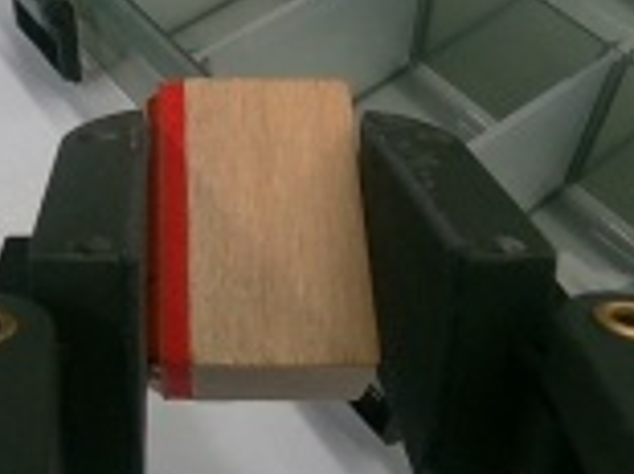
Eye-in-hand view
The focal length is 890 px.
(1) What's the camera depth reading for the spot at (607, 190)? No need to be exact. Answer in a sentence.
Solution: I'd estimate 196 mm.
(2) Camera-to-spot at (386, 247) range? No need to be exact. Answer in a sentence.
Solution: It's about 94 mm away.
(3) Is the spot at (14, 153) more remote from the camera than the spot at (96, 157)? (yes/no)
Solution: yes
(4) Give me the range from the camera to the spot at (272, 140). No need to be exact. Answer in a sentence.
Solution: Its depth is about 100 mm.
(5) Tell me how far it is between the spot at (607, 190) and the spot at (272, 140). No need to be exact. Answer in a sentence.
Solution: That's roughly 116 mm.
(6) Please tell me the depth of the spot at (415, 422) as seen from the camera. No need to be exact. Answer in a sentence.
Solution: I'd say 85 mm.
(7) How far away from the viewer does the spot at (198, 304) sit? No need to be exact. Tell me briefly.
Solution: Maybe 93 mm.
